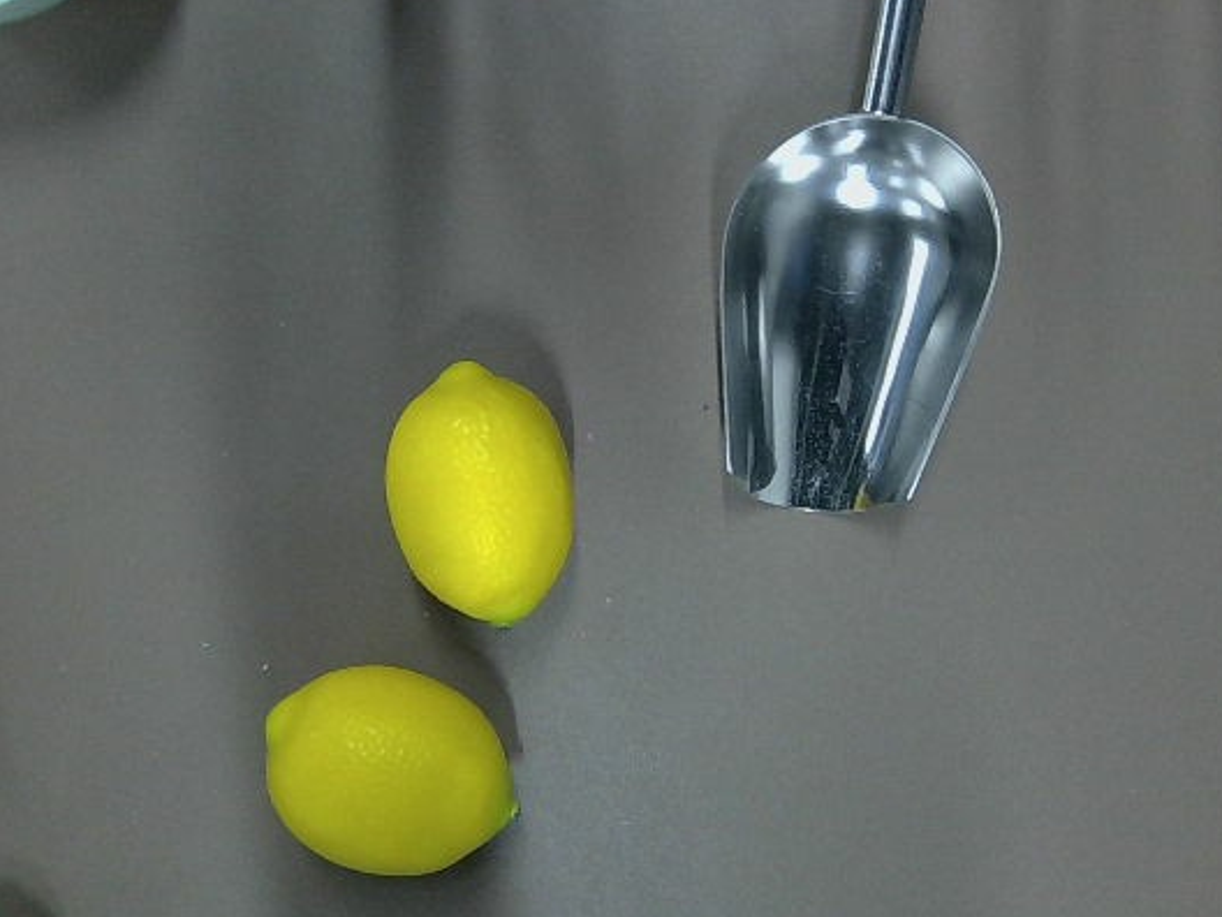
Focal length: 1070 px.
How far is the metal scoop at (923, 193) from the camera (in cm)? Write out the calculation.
Actual size ≈ 8.0 cm
Opposite edges: (785, 142), (999, 222)
Size in the image = √((999 - 785)² + (222 - 142)²) = 228 px
Distance = focal length · actual size / size in the image = 1070 · 8.0 / 228 = 37.5 cm
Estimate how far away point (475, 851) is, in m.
0.416
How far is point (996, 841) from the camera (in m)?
0.419
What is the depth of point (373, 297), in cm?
41.1
